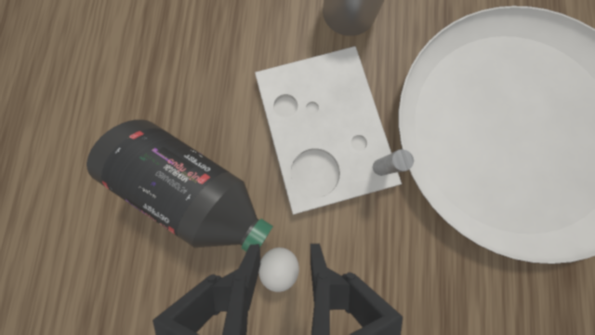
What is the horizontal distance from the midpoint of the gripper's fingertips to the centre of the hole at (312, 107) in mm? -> Approx. 134 millimeters
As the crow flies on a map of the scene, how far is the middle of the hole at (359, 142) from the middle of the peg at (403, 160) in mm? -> Approx. 33 millimeters
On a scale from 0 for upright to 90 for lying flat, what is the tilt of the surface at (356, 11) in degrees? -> Approx. 1 degree
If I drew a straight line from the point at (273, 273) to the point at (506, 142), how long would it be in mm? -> Approx. 270 millimeters
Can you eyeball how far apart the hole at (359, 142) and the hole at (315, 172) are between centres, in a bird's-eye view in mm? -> Approx. 54 millimeters
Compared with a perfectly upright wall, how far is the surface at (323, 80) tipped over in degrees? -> Approx. 90 degrees
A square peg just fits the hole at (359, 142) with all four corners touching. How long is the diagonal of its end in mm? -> Approx. 17 millimeters
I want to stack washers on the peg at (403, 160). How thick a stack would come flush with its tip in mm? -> Approx. 46 millimeters
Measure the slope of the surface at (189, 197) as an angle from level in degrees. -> Approx. 9 degrees
